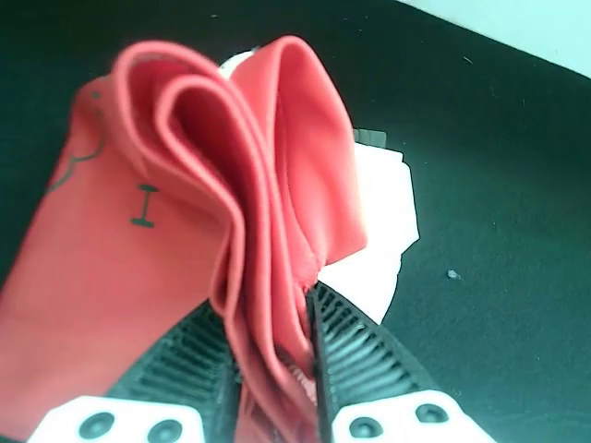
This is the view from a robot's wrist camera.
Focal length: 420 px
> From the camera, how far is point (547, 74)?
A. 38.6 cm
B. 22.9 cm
A
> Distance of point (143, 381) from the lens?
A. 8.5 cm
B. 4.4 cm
A
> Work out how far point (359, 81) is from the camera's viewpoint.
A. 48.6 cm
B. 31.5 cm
B
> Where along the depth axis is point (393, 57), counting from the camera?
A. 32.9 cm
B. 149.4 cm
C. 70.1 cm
A
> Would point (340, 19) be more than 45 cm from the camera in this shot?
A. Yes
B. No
B
